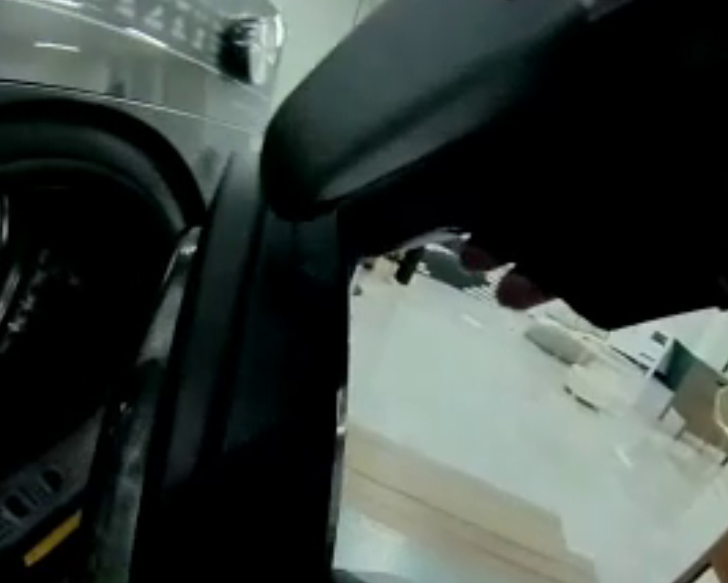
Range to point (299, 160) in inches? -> Approx. 3.7 inches
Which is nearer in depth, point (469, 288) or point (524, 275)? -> Point (524, 275)
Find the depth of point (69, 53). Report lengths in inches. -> Approx. 7.0 inches
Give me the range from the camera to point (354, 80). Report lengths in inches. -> Approx. 3.3 inches
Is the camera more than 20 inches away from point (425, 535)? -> Yep
